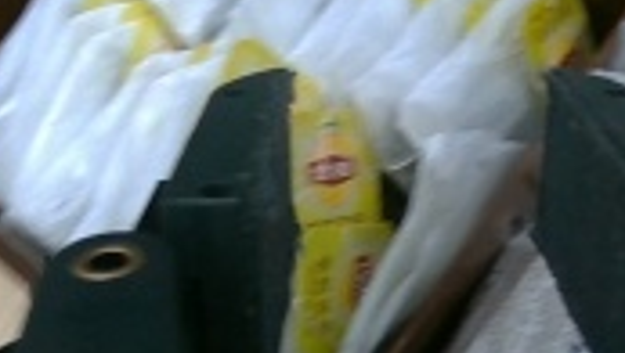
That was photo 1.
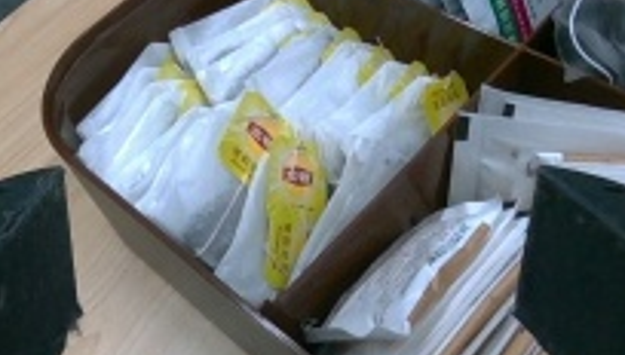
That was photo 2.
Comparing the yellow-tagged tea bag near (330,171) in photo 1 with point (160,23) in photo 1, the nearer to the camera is the yellow-tagged tea bag near (330,171) in photo 1.
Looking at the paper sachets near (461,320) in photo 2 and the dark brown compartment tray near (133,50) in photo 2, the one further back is the dark brown compartment tray.
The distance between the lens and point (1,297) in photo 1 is 20.9 centimetres.
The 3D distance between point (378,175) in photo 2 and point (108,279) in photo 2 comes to 11.9 centimetres.
